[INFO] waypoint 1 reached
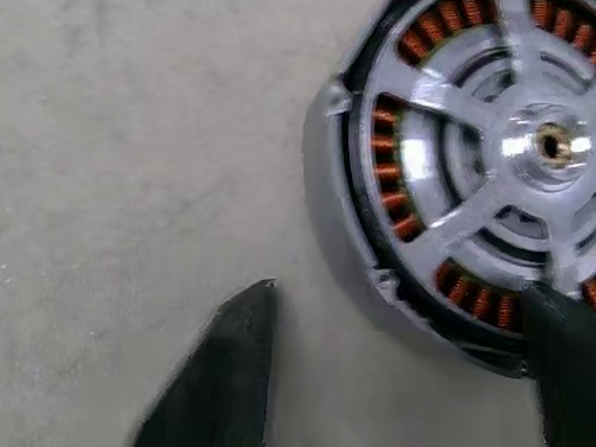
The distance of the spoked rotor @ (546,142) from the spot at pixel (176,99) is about 6.9 cm.
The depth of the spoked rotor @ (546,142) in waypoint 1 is 9.6 cm.
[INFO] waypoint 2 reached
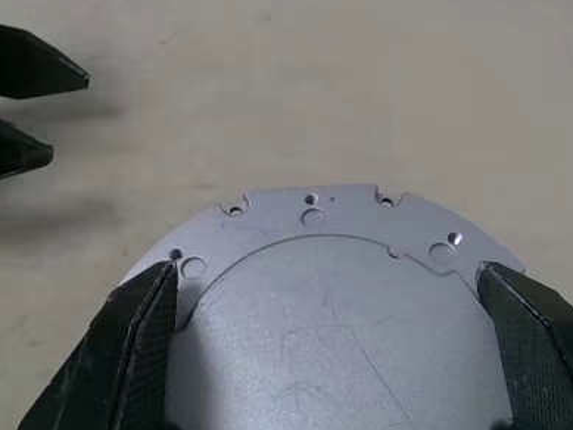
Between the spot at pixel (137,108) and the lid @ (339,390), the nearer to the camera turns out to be the lid @ (339,390).
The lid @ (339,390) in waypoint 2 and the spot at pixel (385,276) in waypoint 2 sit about 2.3 cm from each other.
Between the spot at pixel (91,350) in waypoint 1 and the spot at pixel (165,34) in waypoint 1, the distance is 6.0 cm.
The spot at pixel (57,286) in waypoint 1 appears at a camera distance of 9.5 cm.
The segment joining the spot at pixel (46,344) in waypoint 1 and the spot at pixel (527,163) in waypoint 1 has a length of 8.8 cm.
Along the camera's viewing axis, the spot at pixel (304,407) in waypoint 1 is 10.1 cm out.
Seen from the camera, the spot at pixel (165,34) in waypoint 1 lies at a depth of 10.7 cm.
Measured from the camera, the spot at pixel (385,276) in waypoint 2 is 10.4 cm away.
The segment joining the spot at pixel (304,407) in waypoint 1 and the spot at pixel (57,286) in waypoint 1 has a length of 4.8 cm.
